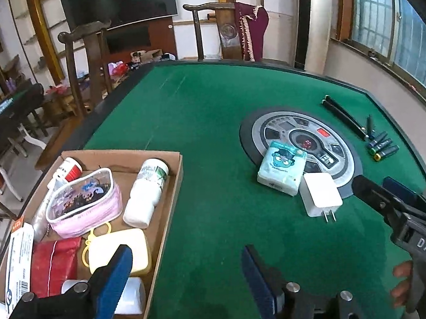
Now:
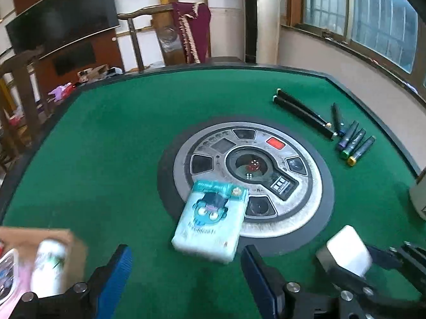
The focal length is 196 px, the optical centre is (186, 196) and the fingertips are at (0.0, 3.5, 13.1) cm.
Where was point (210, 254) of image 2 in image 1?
[283, 184]
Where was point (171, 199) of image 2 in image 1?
[252, 151]
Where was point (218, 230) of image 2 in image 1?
[289, 171]
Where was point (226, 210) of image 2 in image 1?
[293, 161]
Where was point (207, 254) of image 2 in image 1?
[282, 184]
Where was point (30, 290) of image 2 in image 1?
[130, 195]
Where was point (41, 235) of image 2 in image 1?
[147, 154]
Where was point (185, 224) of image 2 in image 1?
[268, 164]
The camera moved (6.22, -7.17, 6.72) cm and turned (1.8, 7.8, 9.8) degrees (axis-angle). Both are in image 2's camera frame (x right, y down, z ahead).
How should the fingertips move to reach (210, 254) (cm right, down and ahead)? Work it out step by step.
Match in image 1: (283, 184)
Lens distortion: large, but it mostly cancels out here
With the camera's turn undone = (283, 184) rotated by (-1.8, -7.8, -9.8) degrees = (249, 177)
Disparity in y = 177 - 254 = -77 px
Pixels from centre = 177 - 196 = -19 px
Depth = (focal length × move down - pixels from centre × move ahead) / disparity = (196 × (-7.17) - (-19) × 6.72) / (-77) = (-1405.32 - (-127.68)) / (-77) = -1277.64 / (-77) = 16.6 cm
Right of the camera ≈ 2.0 cm
Down from the camera ≈ 5.2 cm
From the fingertips = (right, down, depth) - fingertips = (2.0, 5.2, 16.6) - (0.0, 3.5, 13.1) = (2.0, 1.7, 3.5) cm
Between the fingers? no
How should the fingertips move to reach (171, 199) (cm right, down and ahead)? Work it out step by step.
Match in image 1: (252, 151)
Lens distortion: too large to triangulate
Depth ≈ 21.4 cm
Right of the camera = (x - centre x) × depth / focal length = (171 - 186) × 21.4 / 196 = -1.6 cm
Down from the camera = (y - centre y) × depth / focal length = (199 - 196) × 21.4 / 196 = 0.3 cm
From the fingertips = (right, down, depth) - fingertips = (-1.6, 0.3, 21.4) - (0.0, 3.5, 13.1) = (-1.6, -3.2, 8.3) cm
Between the fingers? no
